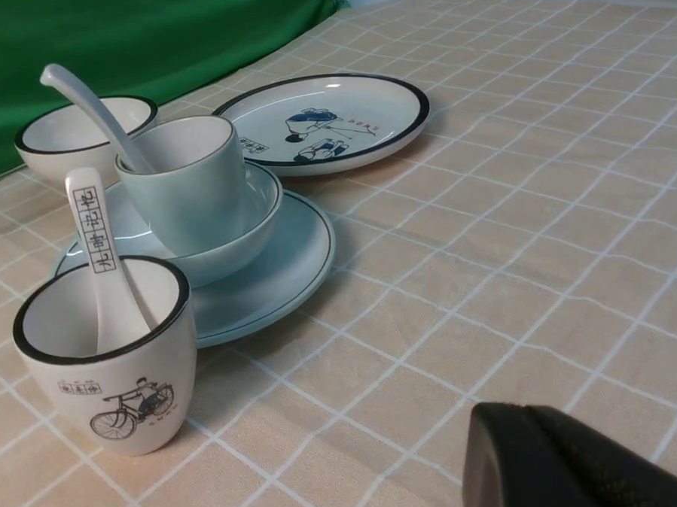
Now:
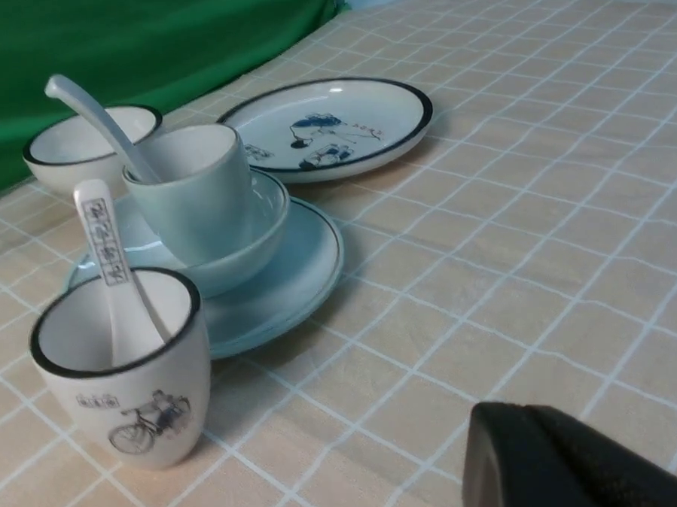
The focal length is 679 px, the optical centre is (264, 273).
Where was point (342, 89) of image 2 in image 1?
[339, 84]
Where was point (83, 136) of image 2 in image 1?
[77, 125]
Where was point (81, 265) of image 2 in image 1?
[69, 252]
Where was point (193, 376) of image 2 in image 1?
[179, 364]
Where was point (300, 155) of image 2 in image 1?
[295, 149]
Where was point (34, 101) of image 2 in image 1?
[28, 89]
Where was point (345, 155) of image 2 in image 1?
[340, 150]
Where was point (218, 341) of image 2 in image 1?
[205, 331]
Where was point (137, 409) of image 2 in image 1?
[120, 396]
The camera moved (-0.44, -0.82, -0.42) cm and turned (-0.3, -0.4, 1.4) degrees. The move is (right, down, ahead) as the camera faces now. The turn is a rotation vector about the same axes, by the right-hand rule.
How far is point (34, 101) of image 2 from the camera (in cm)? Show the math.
Same point in image 1: (28, 89)
Lens distortion: small
Corrected for the turn = (28, 89) rotated by (0.3, 0.4, -1.4) degrees = (29, 91)
Disparity in y = 91 − 101 = -10 px
Pixels from centre = 91 − 273 = -182 px
Depth = (focal length × move down − pixels from centre × move ahead) / disparity = (679 × (-0.82) − (-182) × (-0.42)) / (-10) = (-556.78 − 76.44) / (-10) = -633.22 / (-10) = 63.3 cm
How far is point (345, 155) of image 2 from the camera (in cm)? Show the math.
Same point in image 1: (340, 150)
Lens distortion: small
Corrected for the turn = (340, 150) rotated by (0.3, 0.4, -1.4) degrees = (342, 144)
Disparity in y = 144 − 155 = -11 px
Pixels from centre = 144 − 273 = -129 px
Depth = (focal length × move down − pixels from centre × move ahead) / disparity = (679 × (-0.82) − (-129) × (-0.42)) / (-11) = (-556.78 − 54.18) / (-11) = -610.96 / (-11) = 55.5 cm
